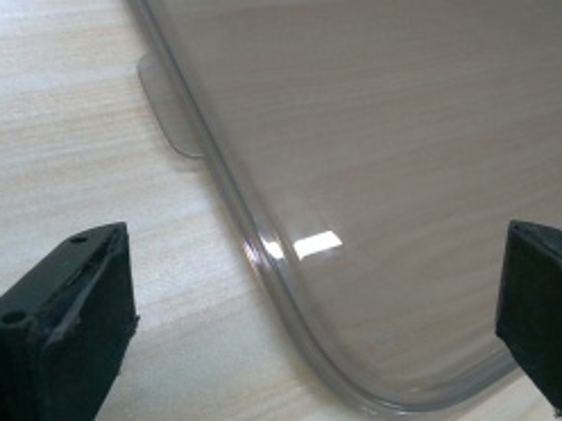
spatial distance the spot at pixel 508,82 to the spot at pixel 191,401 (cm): 19.7
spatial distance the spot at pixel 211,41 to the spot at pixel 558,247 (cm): 14.3
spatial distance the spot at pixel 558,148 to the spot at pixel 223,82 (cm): 14.9
